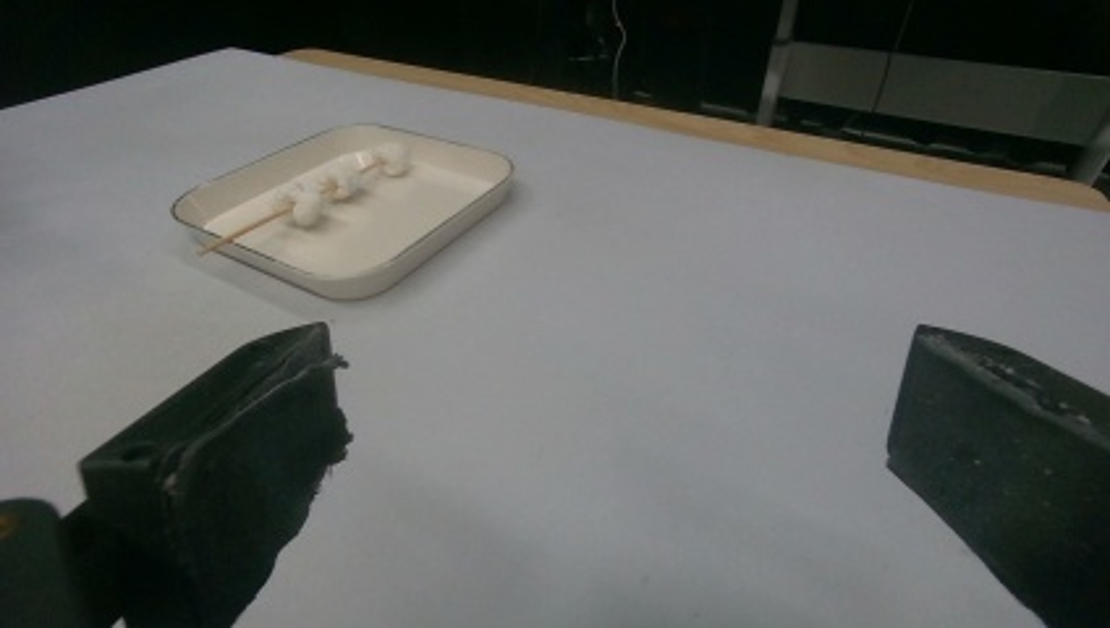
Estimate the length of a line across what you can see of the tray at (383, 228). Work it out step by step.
Actual size ≈ 15.6 cm
Opposite edges: (239, 261), (489, 152)
Size in pixels = sqrt((489 - 239)^2 + (261 - 152)^2) = 273 px
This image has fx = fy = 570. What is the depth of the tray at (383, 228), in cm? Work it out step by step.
Distance from the camera = focal length * actual size / size in pixels = 570 * 15.6 / 273 = 32.6 cm
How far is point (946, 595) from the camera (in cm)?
16.2
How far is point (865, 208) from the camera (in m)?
0.336
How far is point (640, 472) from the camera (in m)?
0.195
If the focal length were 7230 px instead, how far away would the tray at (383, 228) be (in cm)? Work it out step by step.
Distance from the camera = focal length * actual size / size in pixels = 7230 * 15.6 / 273 = 413.1 cm
